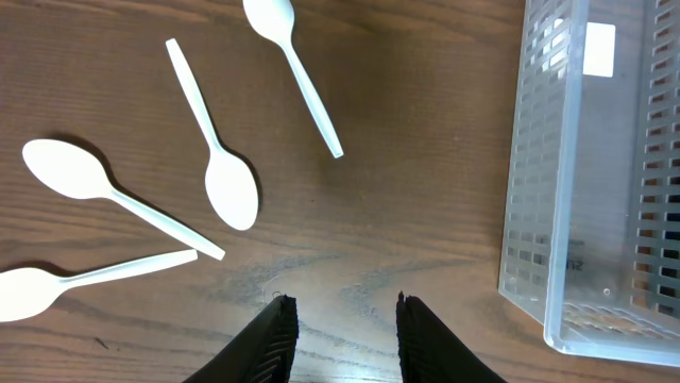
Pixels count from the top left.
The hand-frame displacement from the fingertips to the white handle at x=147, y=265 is 15.8 cm left, 10.2 cm down and 15.0 cm forward.
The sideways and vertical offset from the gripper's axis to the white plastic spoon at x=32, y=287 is 24.6 cm left and 11.4 cm down.
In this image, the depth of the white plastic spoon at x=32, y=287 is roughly 27.0 cm.
